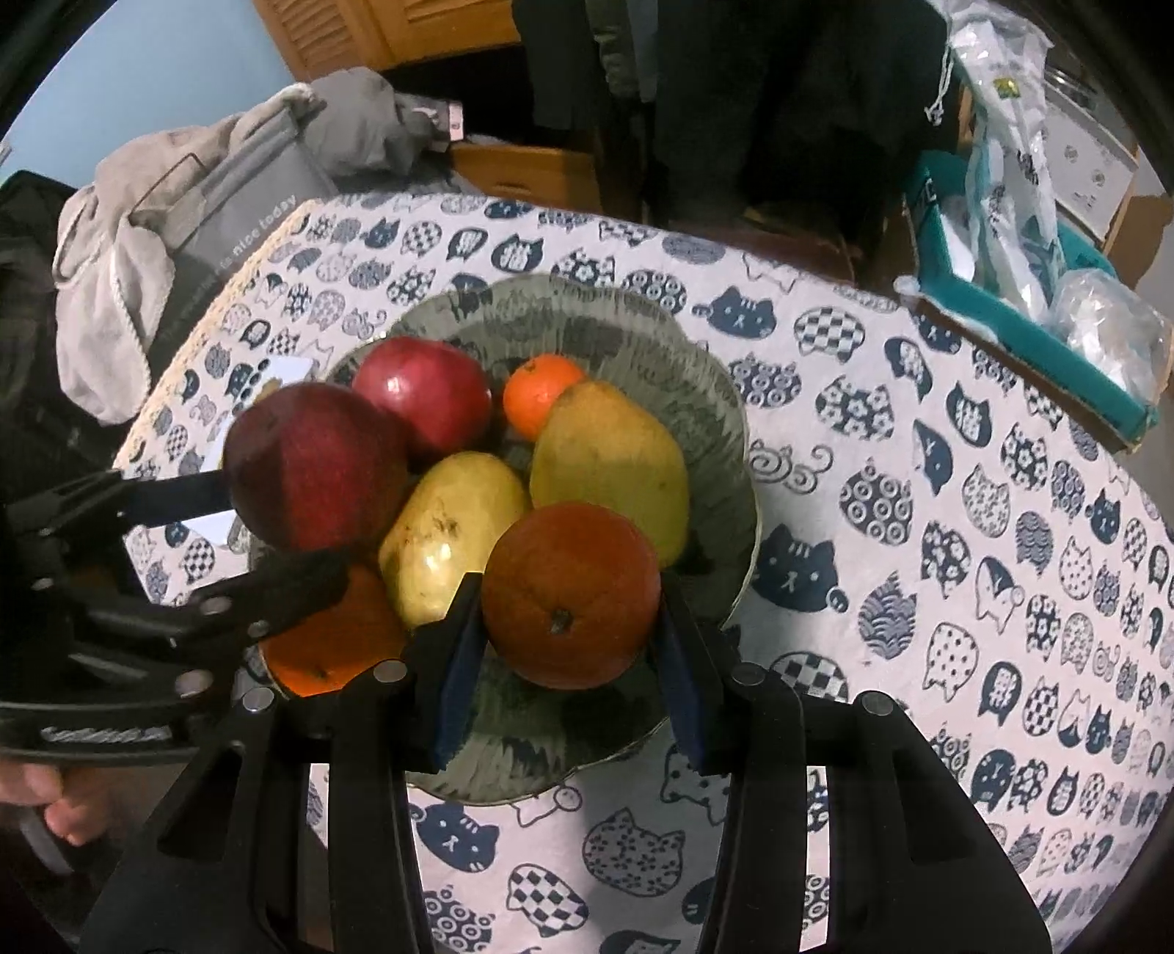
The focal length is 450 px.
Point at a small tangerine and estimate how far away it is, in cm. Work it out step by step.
Position in the image: (538, 393)
Edge pixels: (508, 424), (565, 357)
Span in the image = √((565 − 508)² + (424 − 357)²) = 88 px
Actual span ≈ 4.1 cm
Distance from the camera = focal length × actual span / span in the image = 450 × 4.1 / 88 = 21.0 cm
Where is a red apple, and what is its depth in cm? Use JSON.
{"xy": [421, 397], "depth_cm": 18.7}
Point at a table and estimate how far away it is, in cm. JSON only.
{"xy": [954, 514], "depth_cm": 16.6}
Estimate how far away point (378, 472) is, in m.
0.148
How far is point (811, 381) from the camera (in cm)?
19.8
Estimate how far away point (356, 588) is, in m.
0.158
